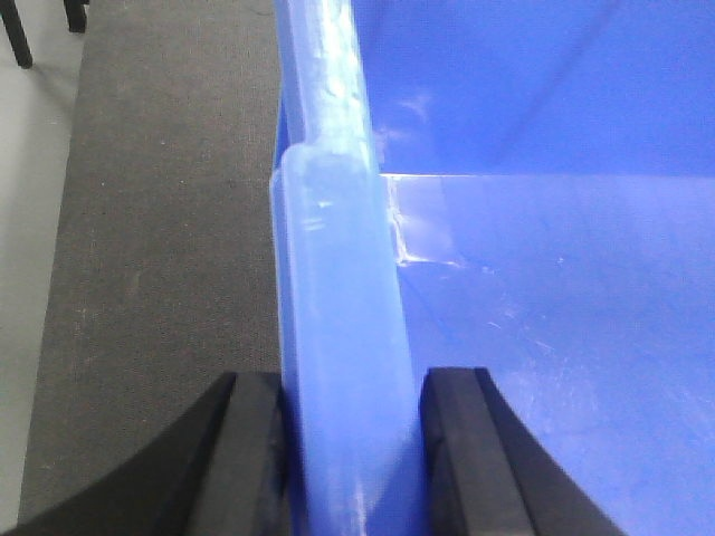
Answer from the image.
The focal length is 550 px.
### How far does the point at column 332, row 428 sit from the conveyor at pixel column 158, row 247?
33.7 cm.

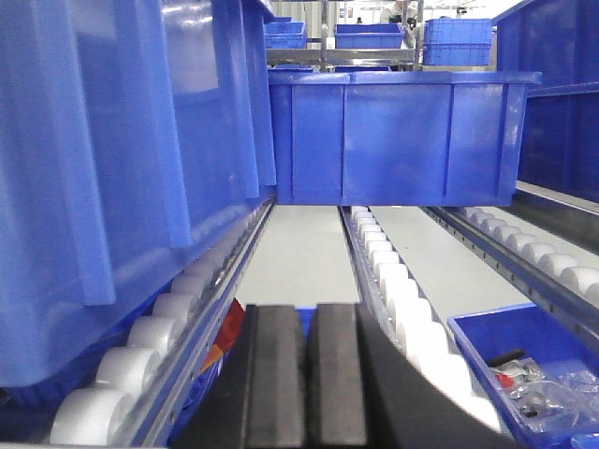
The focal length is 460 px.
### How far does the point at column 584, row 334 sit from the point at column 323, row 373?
31.3 cm.

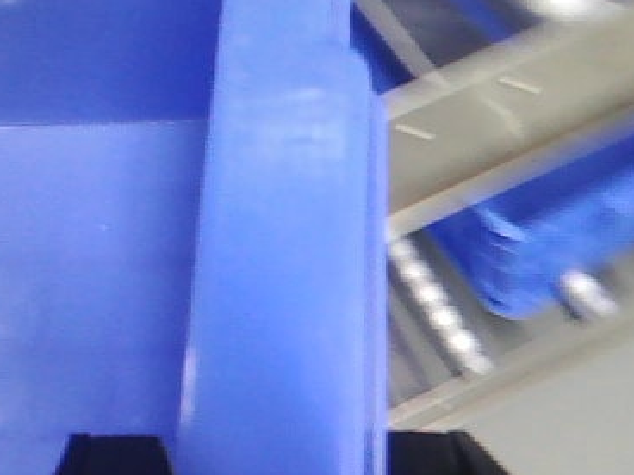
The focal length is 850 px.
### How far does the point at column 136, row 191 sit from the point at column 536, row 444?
85.3 cm.

